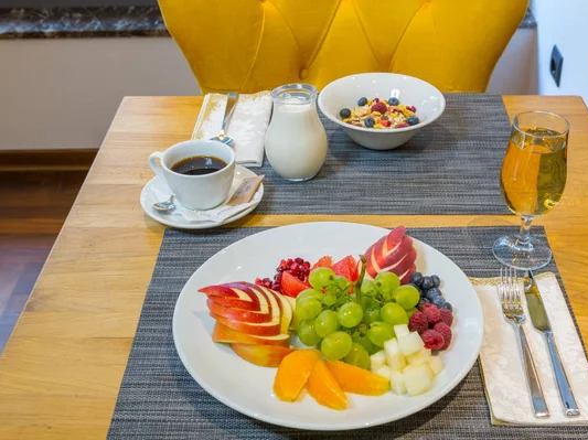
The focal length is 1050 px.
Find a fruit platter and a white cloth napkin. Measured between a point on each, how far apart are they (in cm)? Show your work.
Fruit platter: at (328, 324), depth: about 99.5 cm
White cloth napkin: at (513, 369), depth: about 103.5 cm
Gap across the image: about 18.8 cm
Depth gap = 103.5 - 99.5 = 4.0 cm
Total distance = sqrt(gap across the image^2 + depth gap^2) = sqrt(18.8^2 + 4.0^2) = 19.2 cm
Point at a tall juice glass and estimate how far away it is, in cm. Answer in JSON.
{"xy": [532, 183], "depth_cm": 115.6}
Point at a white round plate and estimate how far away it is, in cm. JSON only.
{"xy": [260, 379], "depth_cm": 101.3}
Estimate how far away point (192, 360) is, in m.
1.018
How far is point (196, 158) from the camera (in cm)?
129.0
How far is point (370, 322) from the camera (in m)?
1.020
